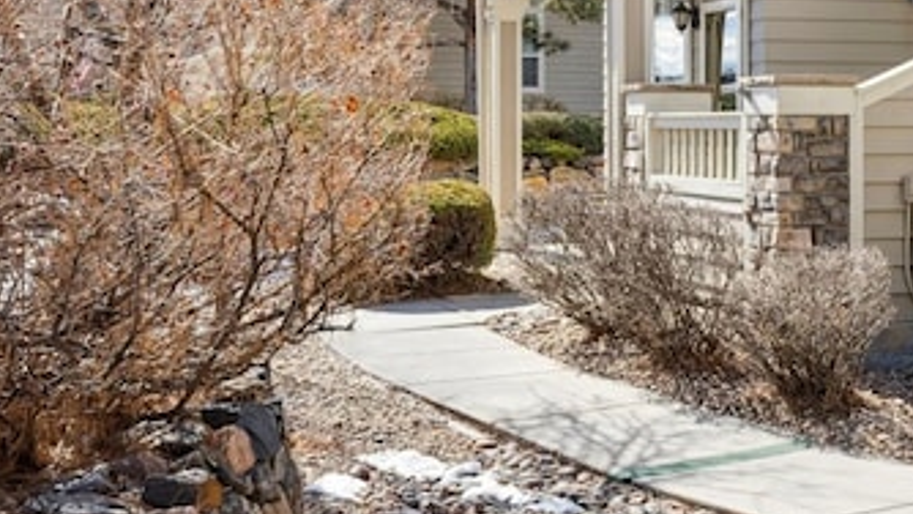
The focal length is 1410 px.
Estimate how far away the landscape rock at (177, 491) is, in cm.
383.0
